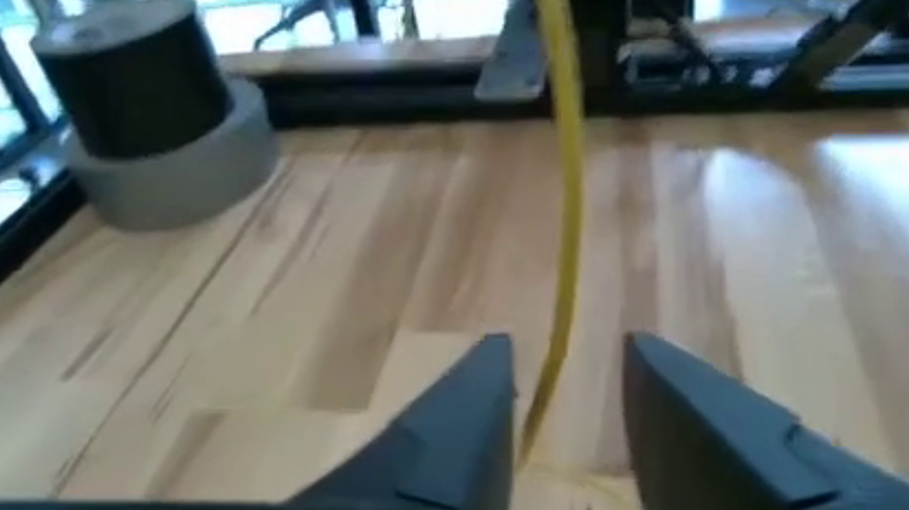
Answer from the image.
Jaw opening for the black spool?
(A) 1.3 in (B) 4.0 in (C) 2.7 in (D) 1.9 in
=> B
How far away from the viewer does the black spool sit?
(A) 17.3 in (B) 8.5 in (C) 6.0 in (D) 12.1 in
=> A
